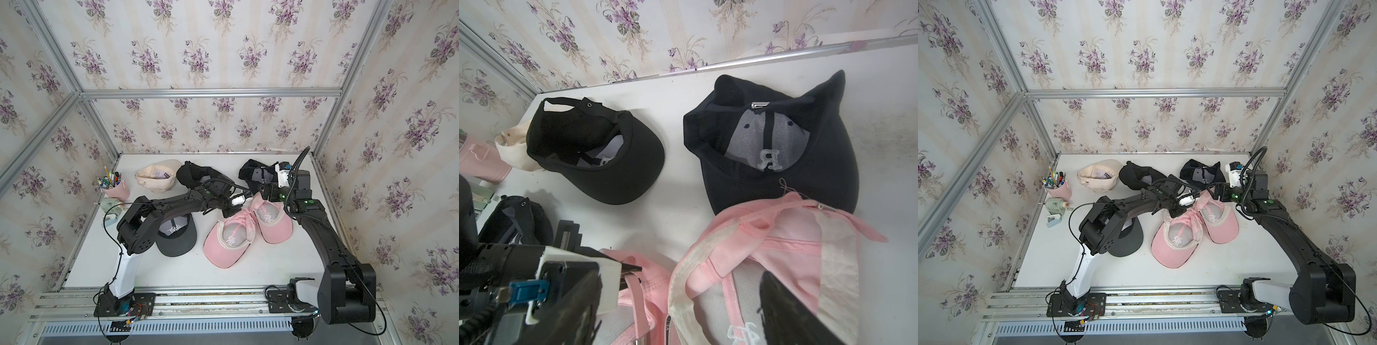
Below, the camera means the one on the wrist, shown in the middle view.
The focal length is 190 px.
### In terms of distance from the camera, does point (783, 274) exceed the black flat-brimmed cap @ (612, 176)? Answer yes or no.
no

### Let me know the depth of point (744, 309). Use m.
Its depth is about 0.220 m.

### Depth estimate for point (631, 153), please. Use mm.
Roughly 371 mm.

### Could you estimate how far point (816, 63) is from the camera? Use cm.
It's about 36.3 cm away.

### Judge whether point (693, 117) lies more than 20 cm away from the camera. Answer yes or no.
yes

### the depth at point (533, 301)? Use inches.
Around 4.9 in.

